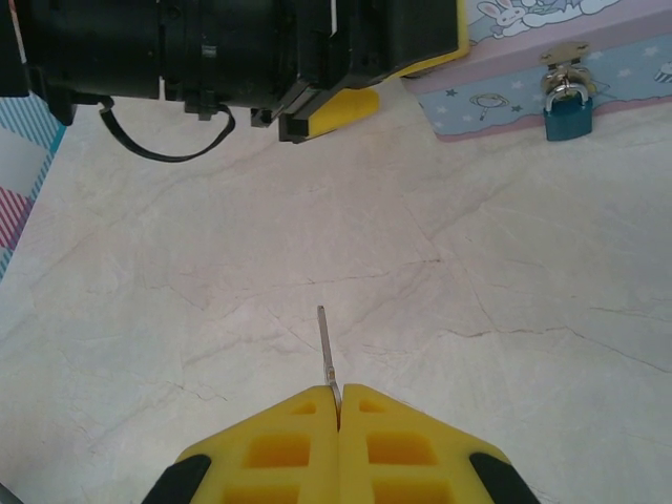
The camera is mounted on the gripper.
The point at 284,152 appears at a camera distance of 14.9 in.
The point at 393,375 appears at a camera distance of 10.3 in.
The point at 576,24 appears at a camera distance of 7.7 in.
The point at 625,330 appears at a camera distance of 8.2 in.
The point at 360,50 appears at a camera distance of 6.9 in.
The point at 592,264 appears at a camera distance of 8.9 in.
